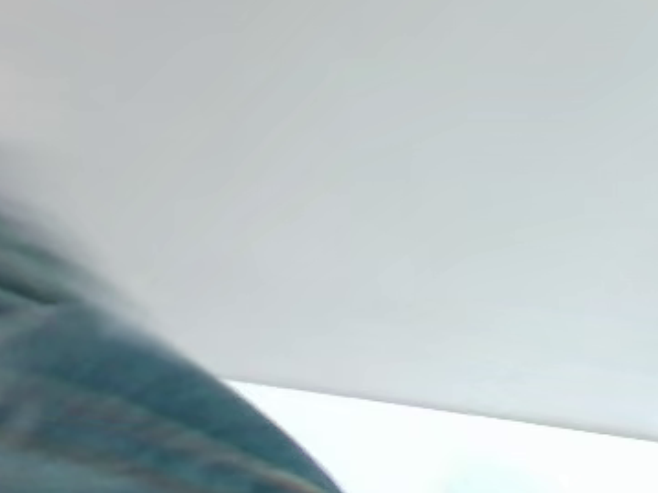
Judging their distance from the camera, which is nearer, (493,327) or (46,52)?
(46,52)

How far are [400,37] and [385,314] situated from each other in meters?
0.106

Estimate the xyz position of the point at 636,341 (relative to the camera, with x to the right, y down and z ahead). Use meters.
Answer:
(0.118, 0.037, 0.428)

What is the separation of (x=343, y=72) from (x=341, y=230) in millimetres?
58

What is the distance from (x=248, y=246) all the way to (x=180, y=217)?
0.084 feet

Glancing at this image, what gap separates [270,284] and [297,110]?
6.5 cm

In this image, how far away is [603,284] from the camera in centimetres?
40.4

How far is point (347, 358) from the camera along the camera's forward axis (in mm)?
387

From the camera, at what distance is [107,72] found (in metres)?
0.292

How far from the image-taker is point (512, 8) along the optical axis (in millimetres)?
320

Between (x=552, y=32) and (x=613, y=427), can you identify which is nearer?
(x=552, y=32)

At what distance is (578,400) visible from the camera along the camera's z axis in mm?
439

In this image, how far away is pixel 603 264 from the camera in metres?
0.398

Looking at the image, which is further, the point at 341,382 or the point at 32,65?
the point at 341,382

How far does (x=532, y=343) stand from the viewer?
1.350ft

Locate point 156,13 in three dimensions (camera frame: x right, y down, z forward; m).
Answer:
(-0.044, -0.059, 0.287)

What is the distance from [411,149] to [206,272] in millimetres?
74

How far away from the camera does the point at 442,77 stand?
32.8 cm

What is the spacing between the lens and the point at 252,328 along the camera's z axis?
0.364m

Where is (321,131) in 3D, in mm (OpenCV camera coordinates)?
(-2, -34, 326)

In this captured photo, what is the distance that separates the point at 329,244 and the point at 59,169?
91 mm
